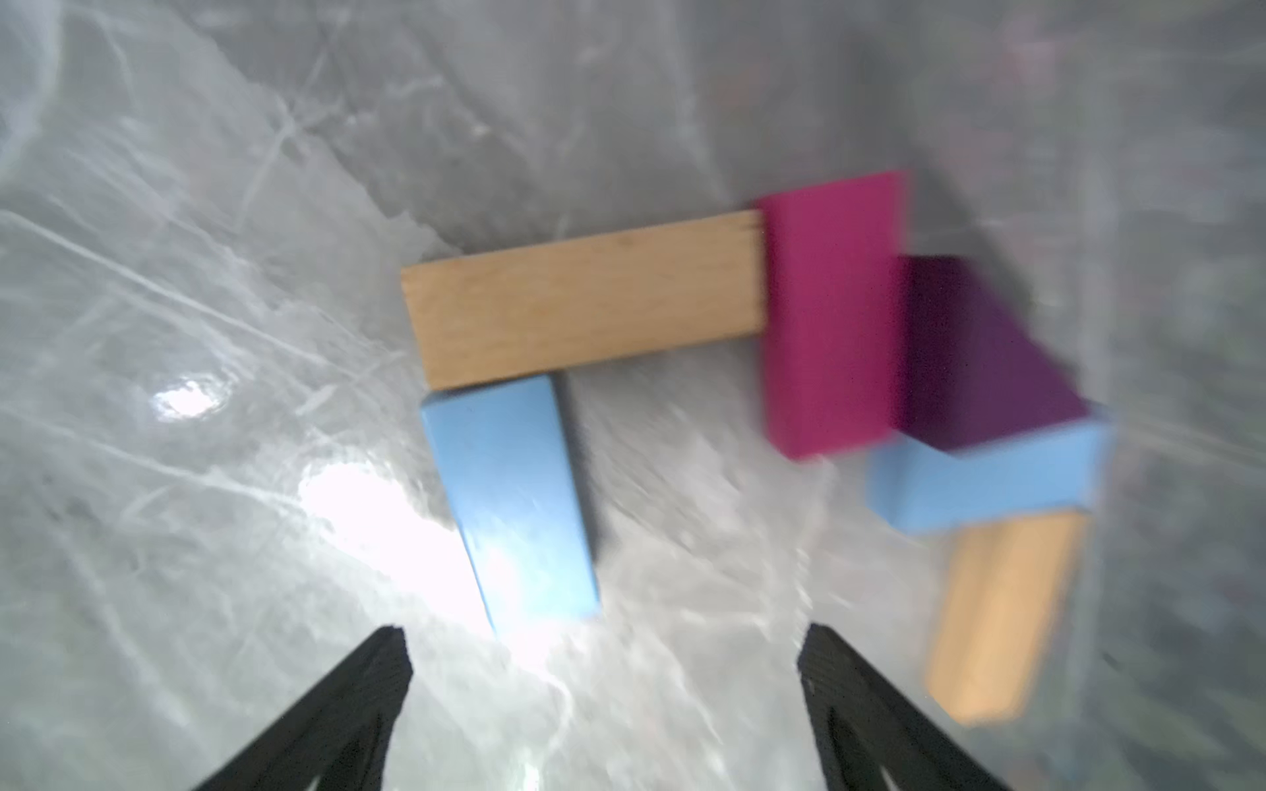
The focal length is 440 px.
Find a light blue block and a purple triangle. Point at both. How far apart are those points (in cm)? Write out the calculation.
Light blue block: pixel (510, 507), depth ~ 10.6 cm
Purple triangle: pixel (980, 356), depth ~ 9.8 cm
Difference across the image ~ 11.1 cm
Depth difference = 10.6 - 9.8 = 0.8 cm
Total distance = sqrt(difference across the image**2 + depth difference**2) = sqrt(11.1**2 + 0.8**2) = 11.1 cm
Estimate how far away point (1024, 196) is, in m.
0.12
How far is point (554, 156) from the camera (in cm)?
10.0
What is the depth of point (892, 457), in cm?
12.4
